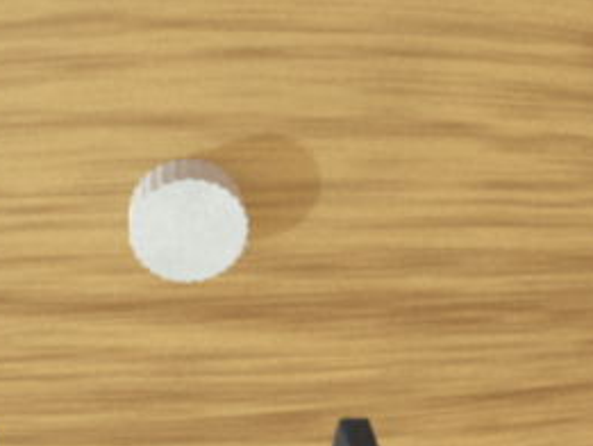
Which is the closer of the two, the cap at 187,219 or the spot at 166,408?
The cap at 187,219
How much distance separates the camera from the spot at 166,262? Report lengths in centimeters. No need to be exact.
23 cm
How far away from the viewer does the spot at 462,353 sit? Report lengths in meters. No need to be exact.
0.29 m
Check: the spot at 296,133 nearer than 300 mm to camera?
Yes
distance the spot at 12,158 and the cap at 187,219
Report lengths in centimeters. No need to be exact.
6 cm
